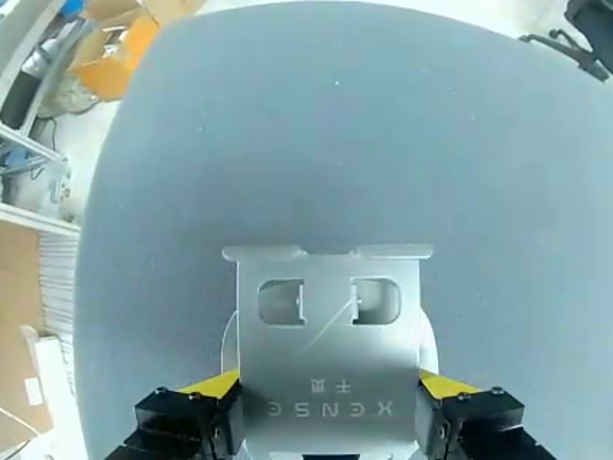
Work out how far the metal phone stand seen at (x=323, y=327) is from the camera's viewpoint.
9.5 cm
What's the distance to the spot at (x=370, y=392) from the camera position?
8.9 cm
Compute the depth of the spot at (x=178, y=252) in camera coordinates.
18.4 cm
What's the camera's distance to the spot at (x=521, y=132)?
18.2 cm
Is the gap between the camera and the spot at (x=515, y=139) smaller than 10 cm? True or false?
False
